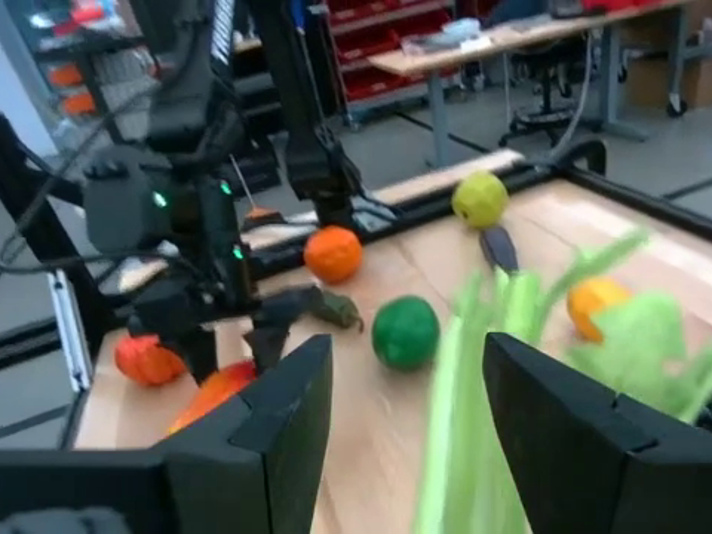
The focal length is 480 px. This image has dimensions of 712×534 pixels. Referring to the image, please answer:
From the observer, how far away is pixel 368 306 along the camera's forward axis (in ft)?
1.852

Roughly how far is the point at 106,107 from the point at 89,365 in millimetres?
1975

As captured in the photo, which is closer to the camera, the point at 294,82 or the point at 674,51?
the point at 294,82

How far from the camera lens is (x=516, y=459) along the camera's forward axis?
0.285ft

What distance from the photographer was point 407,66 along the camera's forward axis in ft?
7.976

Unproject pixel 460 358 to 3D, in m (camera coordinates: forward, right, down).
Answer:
(0.197, 0.043, 0.038)

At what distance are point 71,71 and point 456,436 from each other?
2483 millimetres

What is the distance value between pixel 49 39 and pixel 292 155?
2041 millimetres

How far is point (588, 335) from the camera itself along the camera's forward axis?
42.8cm

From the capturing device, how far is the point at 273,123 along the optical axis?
3.659 meters

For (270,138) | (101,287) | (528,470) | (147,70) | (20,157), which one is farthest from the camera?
(270,138)

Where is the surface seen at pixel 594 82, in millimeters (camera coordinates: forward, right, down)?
(3205, 1614, -1251)

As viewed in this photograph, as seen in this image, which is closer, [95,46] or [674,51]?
[95,46]

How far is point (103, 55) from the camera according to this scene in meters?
2.142

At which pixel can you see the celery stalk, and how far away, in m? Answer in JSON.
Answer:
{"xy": [456, 423], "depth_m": 0.184}

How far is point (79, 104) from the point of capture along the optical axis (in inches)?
84.14

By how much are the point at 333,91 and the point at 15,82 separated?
2807 mm

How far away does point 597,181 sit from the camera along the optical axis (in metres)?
0.685
